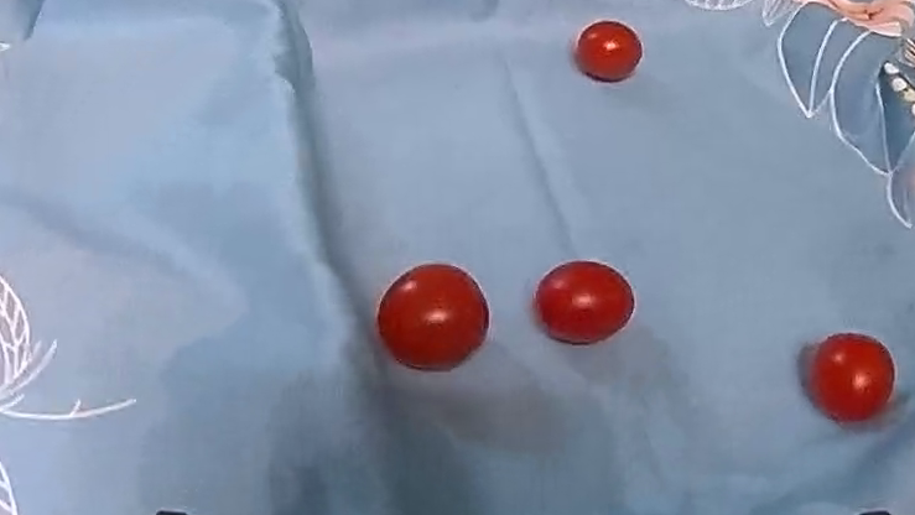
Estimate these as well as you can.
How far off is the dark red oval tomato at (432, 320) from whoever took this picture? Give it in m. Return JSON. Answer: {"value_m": 0.211}
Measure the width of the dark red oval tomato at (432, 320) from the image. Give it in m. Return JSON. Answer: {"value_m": 0.032}
